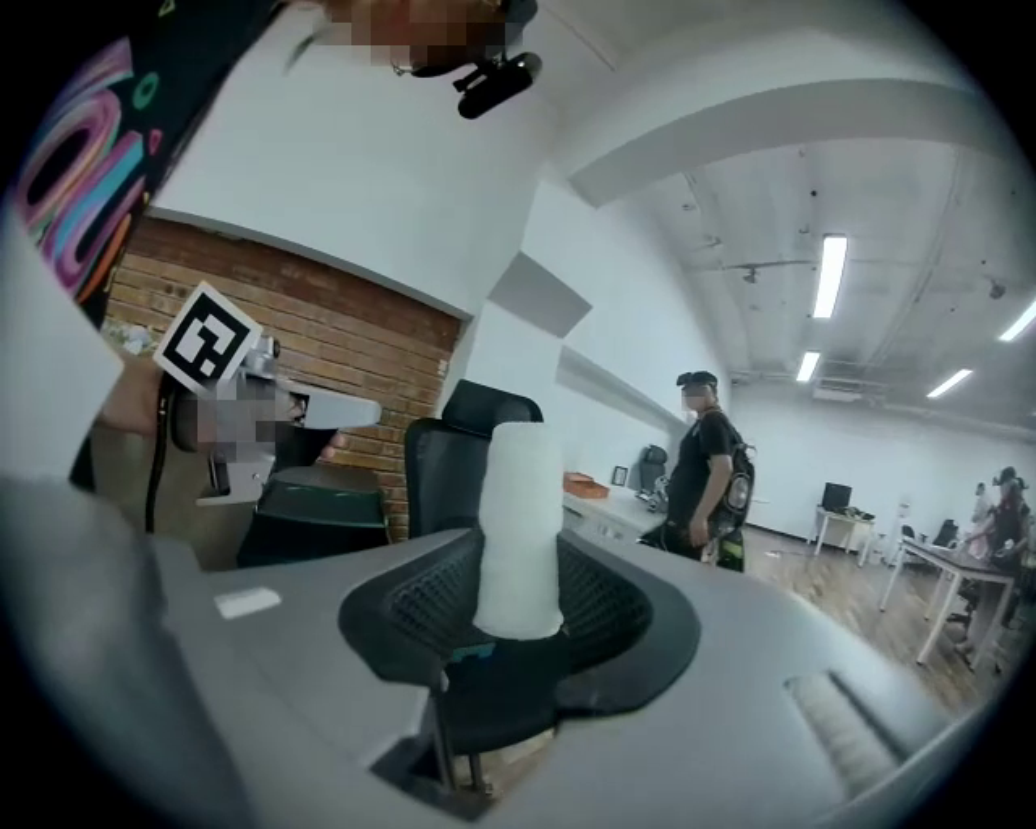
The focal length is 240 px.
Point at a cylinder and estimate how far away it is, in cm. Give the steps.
Position in the image: (522, 520)
Endpoints: (481, 531), (559, 531)
Apparent size = 559 - 481 = 78 px
True size: about 3.5 cm
Depth = focal length * true size / apparent size = 240 * 3.5 / 78 = 10.8 cm
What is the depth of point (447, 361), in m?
0.974
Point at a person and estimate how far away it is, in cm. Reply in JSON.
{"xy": [708, 471], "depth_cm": 97.5}
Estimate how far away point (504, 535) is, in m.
0.101
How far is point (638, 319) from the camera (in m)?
1.583
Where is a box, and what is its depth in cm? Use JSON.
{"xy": [318, 505], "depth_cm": 37.5}
